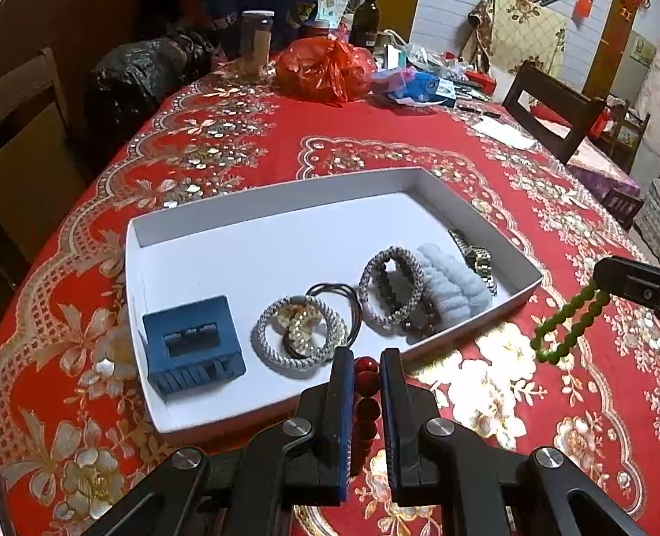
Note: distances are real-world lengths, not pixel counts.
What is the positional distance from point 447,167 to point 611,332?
0.34 m

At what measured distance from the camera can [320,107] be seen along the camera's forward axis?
64.2 centimetres

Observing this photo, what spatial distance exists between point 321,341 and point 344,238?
127 mm

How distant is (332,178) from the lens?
1.237 ft

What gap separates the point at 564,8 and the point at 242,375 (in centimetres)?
351.6

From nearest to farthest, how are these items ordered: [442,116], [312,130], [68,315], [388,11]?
1. [68,315]
2. [312,130]
3. [442,116]
4. [388,11]

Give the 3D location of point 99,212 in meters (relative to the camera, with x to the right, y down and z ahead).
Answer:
(-0.273, -0.065, 0.351)

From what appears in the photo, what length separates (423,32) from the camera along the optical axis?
7.543 feet

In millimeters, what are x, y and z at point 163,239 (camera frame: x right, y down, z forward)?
(-163, -28, 320)

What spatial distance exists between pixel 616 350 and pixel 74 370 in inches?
19.80

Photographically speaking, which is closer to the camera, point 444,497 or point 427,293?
point 444,497

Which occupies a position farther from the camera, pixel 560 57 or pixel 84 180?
pixel 560 57

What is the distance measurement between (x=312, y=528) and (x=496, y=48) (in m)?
3.10

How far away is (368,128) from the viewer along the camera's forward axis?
0.59m

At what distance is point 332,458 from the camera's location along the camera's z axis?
0.07 meters

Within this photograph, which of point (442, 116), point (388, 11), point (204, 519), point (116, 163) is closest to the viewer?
point (204, 519)

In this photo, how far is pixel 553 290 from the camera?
334 millimetres

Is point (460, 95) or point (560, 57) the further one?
point (560, 57)

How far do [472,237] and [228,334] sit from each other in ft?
0.90

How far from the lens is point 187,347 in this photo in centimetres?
23.1

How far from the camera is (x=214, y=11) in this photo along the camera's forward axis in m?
0.67

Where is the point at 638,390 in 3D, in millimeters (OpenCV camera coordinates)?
(305, 122, 239)

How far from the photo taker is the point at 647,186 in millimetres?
2292
